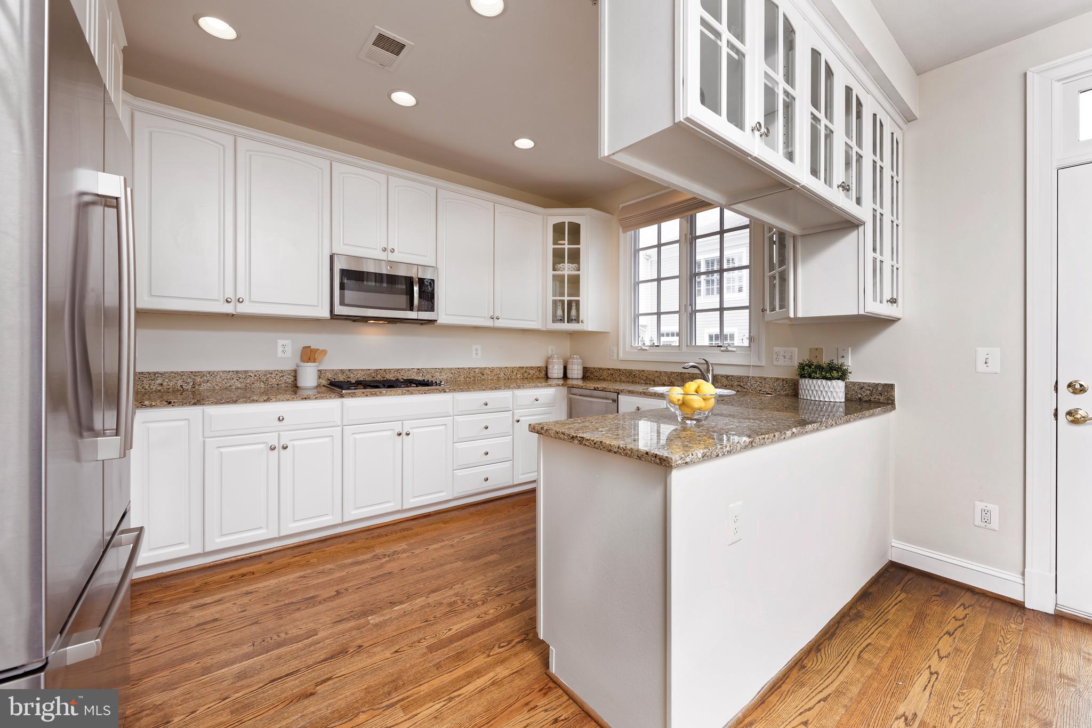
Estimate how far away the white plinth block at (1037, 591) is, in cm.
202.7
